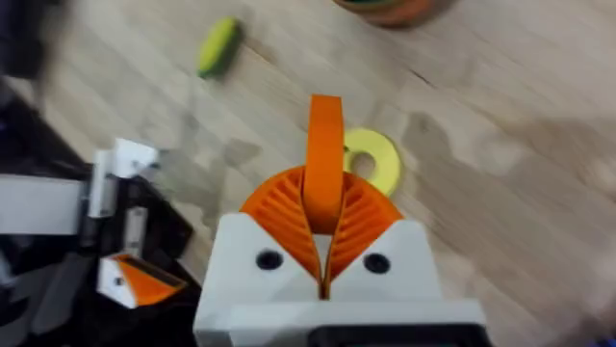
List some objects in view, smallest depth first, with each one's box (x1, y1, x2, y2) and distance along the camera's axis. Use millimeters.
1. yellow ring: [344, 128, 401, 197]; 417 mm
2. yellow green toy vegetable: [198, 16, 243, 78]; 484 mm

